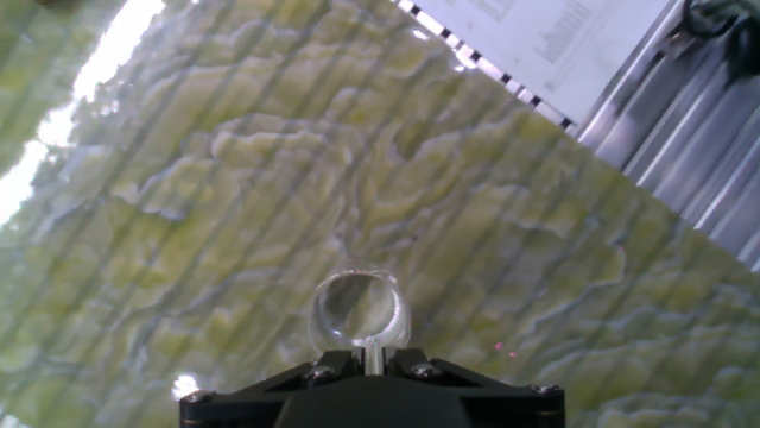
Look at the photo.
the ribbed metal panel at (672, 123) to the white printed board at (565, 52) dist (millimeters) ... 137
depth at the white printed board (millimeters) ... 565
